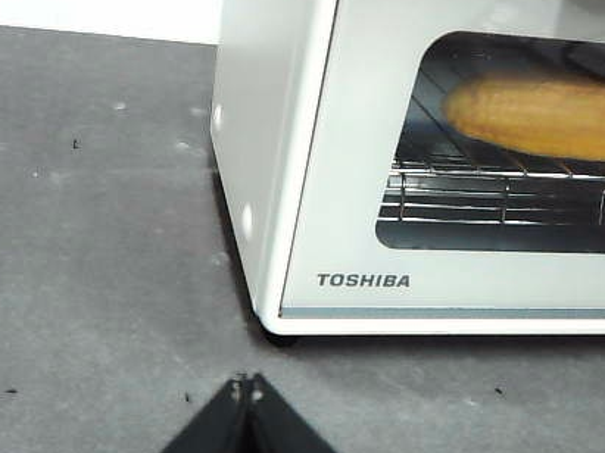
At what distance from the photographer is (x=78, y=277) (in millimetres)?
336

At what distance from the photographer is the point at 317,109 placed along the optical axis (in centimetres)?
23.5

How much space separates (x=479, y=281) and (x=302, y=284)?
7.9 centimetres

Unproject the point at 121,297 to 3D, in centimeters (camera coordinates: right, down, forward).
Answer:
(-9.1, 3.6, 32.7)

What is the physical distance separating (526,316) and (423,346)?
2.00 inches

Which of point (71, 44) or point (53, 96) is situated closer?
point (53, 96)

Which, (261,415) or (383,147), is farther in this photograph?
(383,147)

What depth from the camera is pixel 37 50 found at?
2.019 feet

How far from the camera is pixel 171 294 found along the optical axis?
13.24 inches

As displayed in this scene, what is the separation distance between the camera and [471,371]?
0.325 m

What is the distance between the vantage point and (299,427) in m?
0.103

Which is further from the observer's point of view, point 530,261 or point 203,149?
point 203,149

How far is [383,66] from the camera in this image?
0.232 meters

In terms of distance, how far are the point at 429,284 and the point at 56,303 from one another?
17.6cm

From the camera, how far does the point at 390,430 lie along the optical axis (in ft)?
0.928

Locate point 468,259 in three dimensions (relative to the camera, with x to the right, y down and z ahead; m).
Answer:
(0.070, 0.014, 0.289)

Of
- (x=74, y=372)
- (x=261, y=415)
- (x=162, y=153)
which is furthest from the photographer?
(x=162, y=153)

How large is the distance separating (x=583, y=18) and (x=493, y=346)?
169mm

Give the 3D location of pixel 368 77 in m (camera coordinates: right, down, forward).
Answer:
(0.022, -0.051, 0.233)

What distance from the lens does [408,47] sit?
23.0cm

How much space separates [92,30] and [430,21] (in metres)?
0.538

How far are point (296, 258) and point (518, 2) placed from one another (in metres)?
0.119

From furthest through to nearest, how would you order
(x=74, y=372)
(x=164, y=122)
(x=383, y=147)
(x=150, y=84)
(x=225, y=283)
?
(x=150, y=84) > (x=164, y=122) > (x=225, y=283) > (x=74, y=372) > (x=383, y=147)
